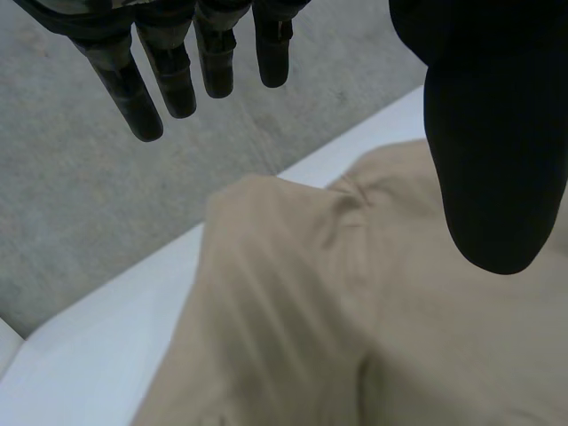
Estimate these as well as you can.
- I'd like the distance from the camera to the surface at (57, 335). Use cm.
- 55.5 cm
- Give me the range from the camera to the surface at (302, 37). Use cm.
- 70.0 cm
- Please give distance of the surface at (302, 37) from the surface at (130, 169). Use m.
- 0.425 m
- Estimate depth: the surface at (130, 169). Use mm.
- 640 mm
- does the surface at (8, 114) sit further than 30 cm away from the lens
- Yes
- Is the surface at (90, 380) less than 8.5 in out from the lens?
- No
